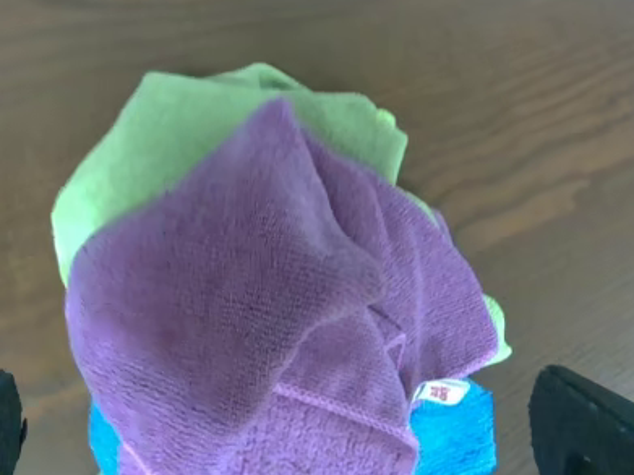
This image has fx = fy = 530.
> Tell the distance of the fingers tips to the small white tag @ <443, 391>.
roughly 15.3 cm
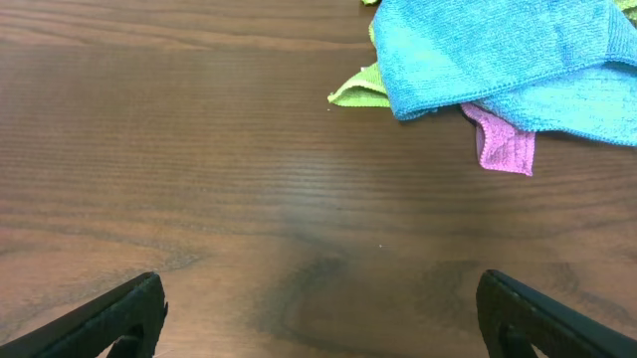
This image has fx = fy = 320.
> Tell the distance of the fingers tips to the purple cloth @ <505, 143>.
roughly 19.2 cm
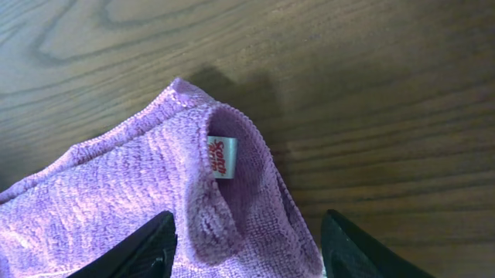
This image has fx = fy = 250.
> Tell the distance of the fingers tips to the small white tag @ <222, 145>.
roughly 3.6 cm
